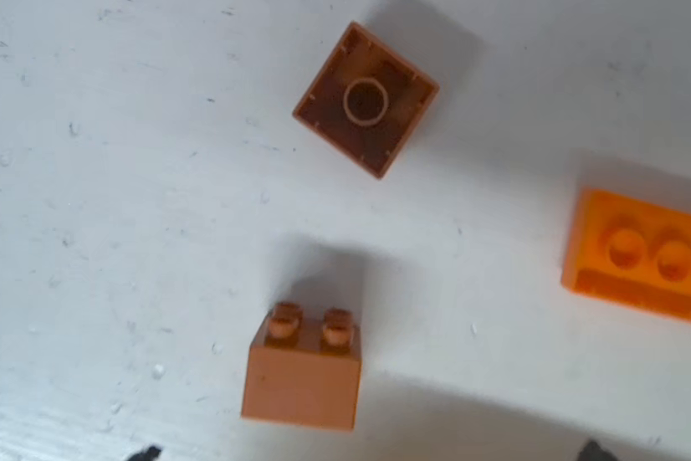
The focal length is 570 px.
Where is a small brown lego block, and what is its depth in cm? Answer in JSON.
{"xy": [368, 99], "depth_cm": 16.7}
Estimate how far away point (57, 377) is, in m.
0.184
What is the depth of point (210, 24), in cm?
18.5
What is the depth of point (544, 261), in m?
0.190
